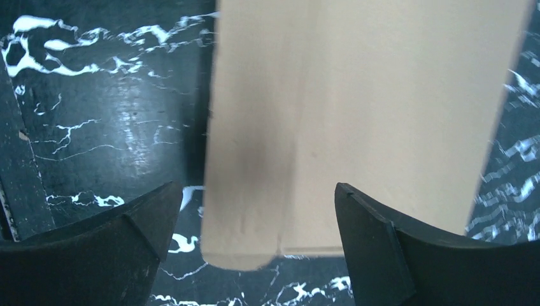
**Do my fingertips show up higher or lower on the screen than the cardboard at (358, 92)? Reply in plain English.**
The fingertips are lower in the image.

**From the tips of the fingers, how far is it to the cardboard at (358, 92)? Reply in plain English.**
About 105 millimetres.

